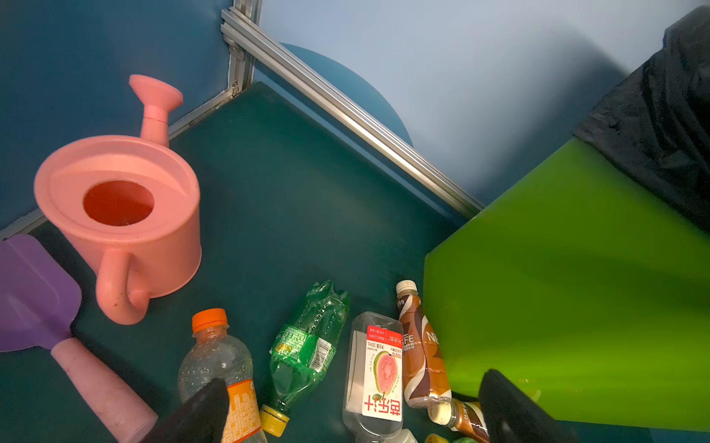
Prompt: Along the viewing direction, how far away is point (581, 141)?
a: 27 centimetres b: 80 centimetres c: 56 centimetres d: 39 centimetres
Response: a

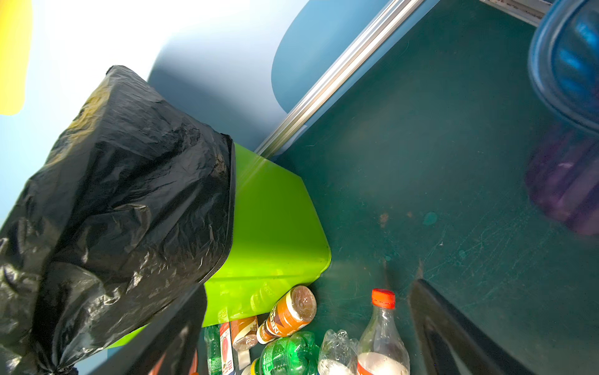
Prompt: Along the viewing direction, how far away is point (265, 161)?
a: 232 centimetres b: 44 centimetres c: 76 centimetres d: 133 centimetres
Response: b

